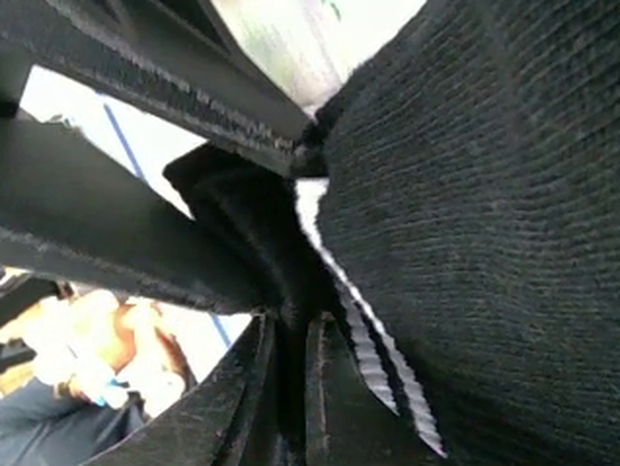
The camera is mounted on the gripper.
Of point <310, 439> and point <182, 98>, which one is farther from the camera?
point <182, 98>

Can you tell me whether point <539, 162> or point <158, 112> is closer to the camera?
point <539, 162>

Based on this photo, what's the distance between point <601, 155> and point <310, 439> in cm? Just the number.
4.5

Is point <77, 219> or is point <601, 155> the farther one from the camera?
point <77, 219>

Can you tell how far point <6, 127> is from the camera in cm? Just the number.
15.4

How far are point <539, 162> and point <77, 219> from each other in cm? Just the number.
8.8

